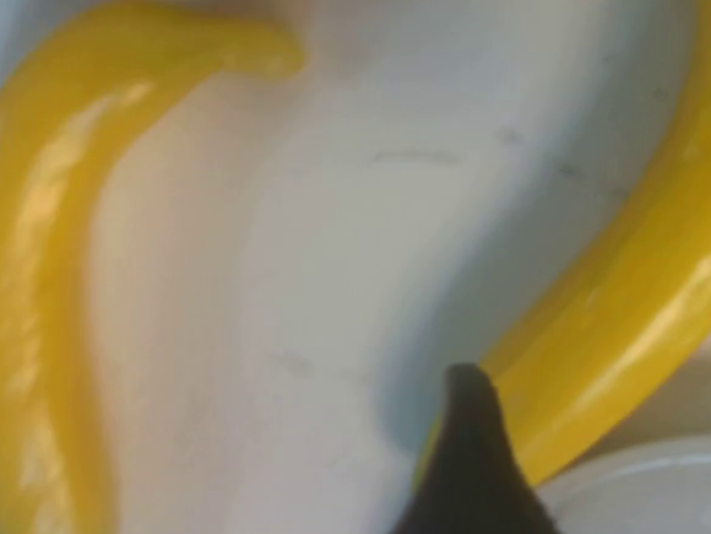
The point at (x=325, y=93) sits 207 millimeters from the camera.
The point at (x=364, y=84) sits 205 millimeters from the camera.
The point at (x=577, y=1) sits 193 millimeters from the camera.
